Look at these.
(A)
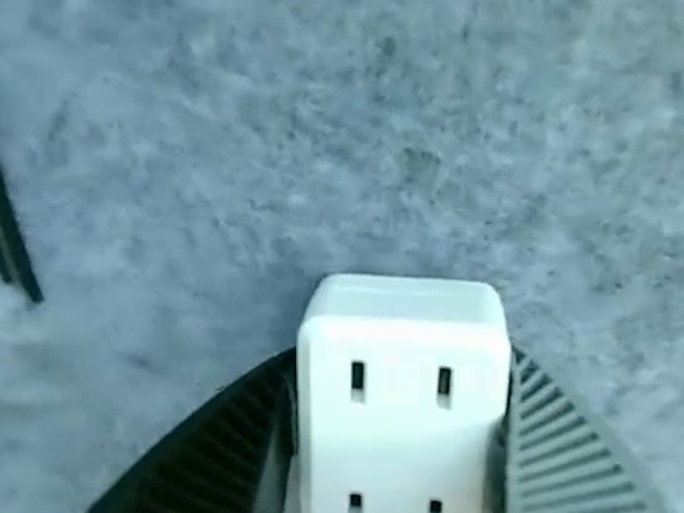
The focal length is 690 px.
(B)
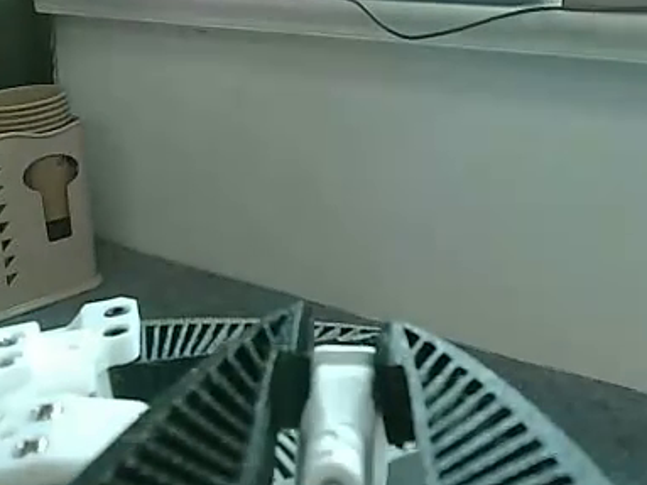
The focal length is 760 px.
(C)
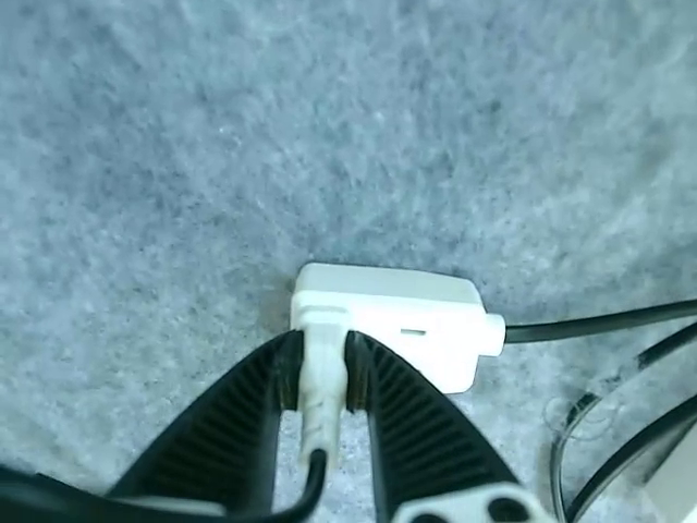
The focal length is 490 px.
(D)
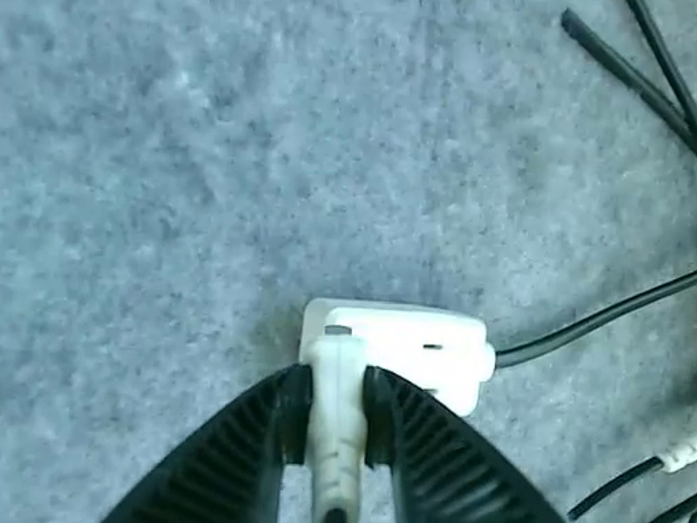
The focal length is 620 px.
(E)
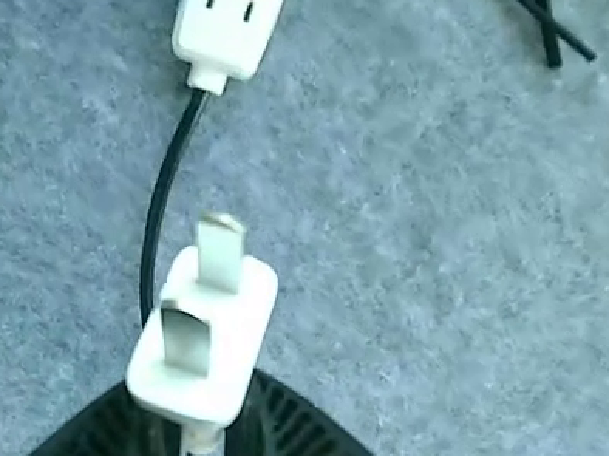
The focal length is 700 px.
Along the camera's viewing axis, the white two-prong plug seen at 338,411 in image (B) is 0.11 m out.
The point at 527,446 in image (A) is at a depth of 0.10 m.
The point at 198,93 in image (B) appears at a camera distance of 0.72 m.
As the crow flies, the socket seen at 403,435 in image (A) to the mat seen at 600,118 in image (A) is 0.06 m.
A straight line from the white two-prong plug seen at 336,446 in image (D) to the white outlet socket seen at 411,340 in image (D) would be 0.06 m long.
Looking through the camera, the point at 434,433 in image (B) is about 0.10 m away.
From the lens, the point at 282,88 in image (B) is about 0.66 m away.
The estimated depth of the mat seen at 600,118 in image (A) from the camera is 0.11 m.
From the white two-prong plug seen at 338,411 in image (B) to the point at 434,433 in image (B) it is 0.02 m.
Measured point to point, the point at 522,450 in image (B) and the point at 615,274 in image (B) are 0.49 m apart.
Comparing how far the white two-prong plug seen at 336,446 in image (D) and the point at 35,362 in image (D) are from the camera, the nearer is the white two-prong plug seen at 336,446 in image (D).
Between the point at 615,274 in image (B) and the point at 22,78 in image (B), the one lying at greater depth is the point at 22,78 in image (B).
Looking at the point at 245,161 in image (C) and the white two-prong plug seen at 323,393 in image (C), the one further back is the point at 245,161 in image (C).
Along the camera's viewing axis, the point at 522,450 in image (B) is 0.09 m out.
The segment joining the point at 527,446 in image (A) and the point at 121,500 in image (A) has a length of 0.06 m.
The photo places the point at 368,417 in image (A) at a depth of 0.11 m.
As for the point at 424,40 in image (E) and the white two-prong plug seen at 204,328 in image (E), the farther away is the point at 424,40 in image (E).
